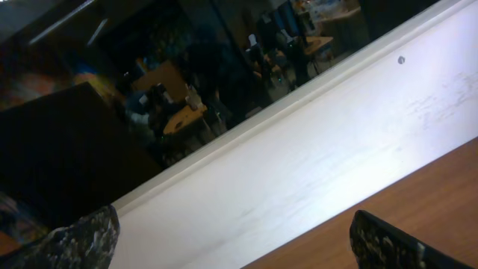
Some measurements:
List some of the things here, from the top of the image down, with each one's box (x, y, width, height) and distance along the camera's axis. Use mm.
1. wooden table: [304, 37, 29, 38]; 2378 mm
2. wooden table: [164, 105, 43, 29]; 2525 mm
3. wooden table: [245, 138, 233, 131]; 601 mm

